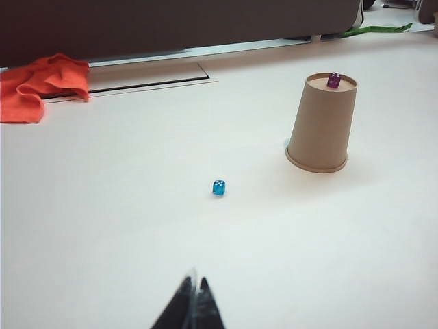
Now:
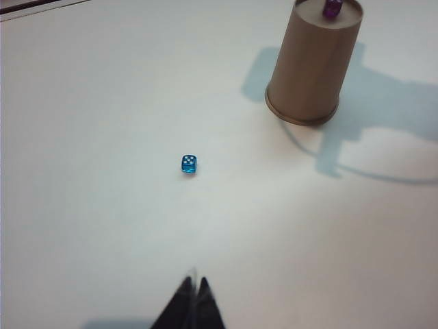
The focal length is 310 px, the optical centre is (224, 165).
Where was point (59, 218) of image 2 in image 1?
[112, 215]
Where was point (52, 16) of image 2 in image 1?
[131, 95]
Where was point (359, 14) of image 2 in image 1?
[354, 85]
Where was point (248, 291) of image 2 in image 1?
[257, 282]
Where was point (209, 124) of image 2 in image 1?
[238, 165]
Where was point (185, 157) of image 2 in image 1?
[216, 181]
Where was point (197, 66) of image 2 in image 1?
[234, 130]
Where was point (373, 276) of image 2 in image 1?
[374, 284]
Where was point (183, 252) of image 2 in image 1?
[205, 248]
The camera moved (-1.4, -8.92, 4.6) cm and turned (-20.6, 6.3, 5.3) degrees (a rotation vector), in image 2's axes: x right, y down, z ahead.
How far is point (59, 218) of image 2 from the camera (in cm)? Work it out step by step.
Same point in image 1: (112, 215)
Lens distortion: small
Without the rotation = (112, 215) rotated by (20.6, -6.3, -5.3) degrees = (71, 114)
Disparity in y = 114 - 218 = -104 px
Pixels from centre = 114 - 165 = -51 px
Depth = (focal length * move down - pixels from centre * move ahead) / disparity = (310 * (-8.92) - (-51) * 4.6) / (-104) = (-2765.2 - (-234.6)) / (-104) = -2530.6 / (-104) = 24.3 cm
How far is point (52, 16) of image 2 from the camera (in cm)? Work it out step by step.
Same point in image 1: (131, 95)
Lens distortion: small
Without the rotation = (131, 95) rotated by (20.6, -6.3, -5.3) degrees = (59, -32)
Disparity in y = -32 - 16 = -48 px
Pixels from centre = -32 - 165 = -197 px
Depth = (focal length * move down - pixels from centre * move ahead) / disparity = (310 * (-8.92) - (-197) * 4.6) / (-48) = (-2765.2 - (-906.2)) / (-48) = -1859 / (-48) = 38.7 cm
